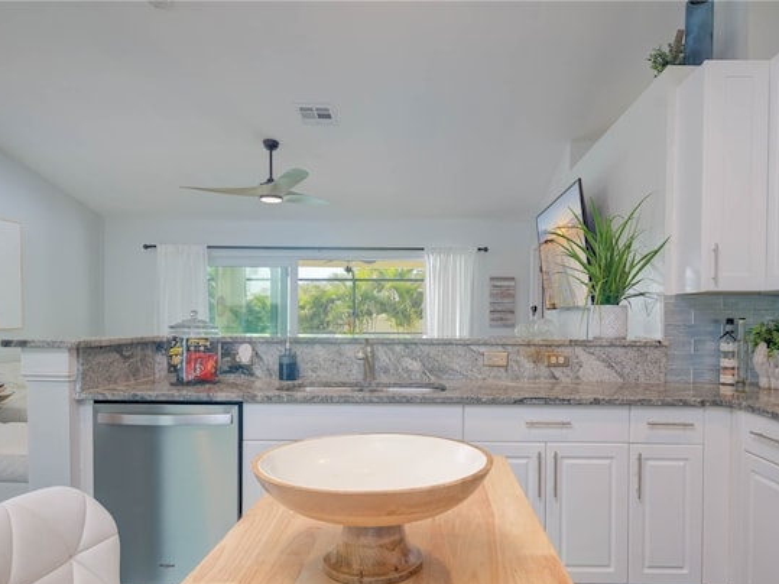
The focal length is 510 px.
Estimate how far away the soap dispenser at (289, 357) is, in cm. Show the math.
Edge pixels: (287, 337), (287, 382)
Physical span ~ 22.7 cm
Span in the image = 382 - 337 = 45 px
Distance = focal length * physical span / span in the image = 510 * 22.7 / 45 = 257.3 cm
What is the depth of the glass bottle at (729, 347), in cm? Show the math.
Edge pixels: (728, 317), (728, 385)
Physical span ~ 32.6 cm
Span in the image = 385 - 317 = 68 px
Distance = focal length * physical span / span in the image = 510 * 32.6 / 68 = 244.5 cm
